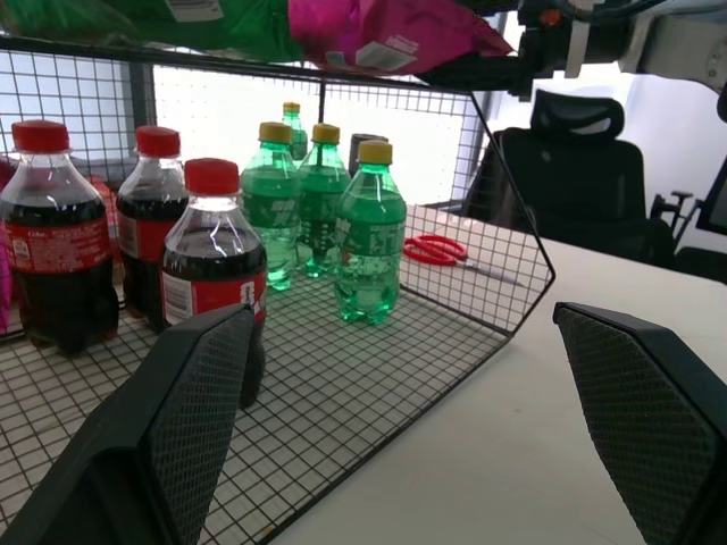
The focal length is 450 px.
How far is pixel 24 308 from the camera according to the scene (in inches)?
12.00

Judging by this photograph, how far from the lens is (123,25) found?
203 mm

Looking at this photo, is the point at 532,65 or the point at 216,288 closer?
the point at 216,288

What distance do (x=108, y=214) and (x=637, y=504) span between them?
34.4 cm

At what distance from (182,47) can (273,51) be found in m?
0.049

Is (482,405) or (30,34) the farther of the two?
(482,405)

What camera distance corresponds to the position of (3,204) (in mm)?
276

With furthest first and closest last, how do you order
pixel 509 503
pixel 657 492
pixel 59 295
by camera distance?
pixel 59 295, pixel 509 503, pixel 657 492

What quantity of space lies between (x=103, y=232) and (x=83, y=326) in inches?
2.80

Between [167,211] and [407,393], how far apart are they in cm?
22.2

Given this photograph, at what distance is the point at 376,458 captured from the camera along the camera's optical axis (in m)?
0.270

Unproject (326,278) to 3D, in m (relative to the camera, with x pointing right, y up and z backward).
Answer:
(-0.040, -0.002, -0.499)

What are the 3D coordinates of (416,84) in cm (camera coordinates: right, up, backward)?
(4.0, 14.2, -32.4)

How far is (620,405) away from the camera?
3.08 inches

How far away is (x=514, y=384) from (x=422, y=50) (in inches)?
10.00

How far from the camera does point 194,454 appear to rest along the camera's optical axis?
2.76 inches

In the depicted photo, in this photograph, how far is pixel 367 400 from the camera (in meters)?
0.319

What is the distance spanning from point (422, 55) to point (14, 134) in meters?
0.259

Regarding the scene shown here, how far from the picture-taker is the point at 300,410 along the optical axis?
303 millimetres

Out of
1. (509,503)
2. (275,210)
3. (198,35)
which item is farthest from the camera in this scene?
(275,210)

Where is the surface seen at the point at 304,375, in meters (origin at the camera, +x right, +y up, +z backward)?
(-0.043, -0.075, -0.339)

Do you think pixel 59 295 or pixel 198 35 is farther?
pixel 59 295

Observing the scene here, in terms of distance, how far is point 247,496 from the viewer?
0.235 m
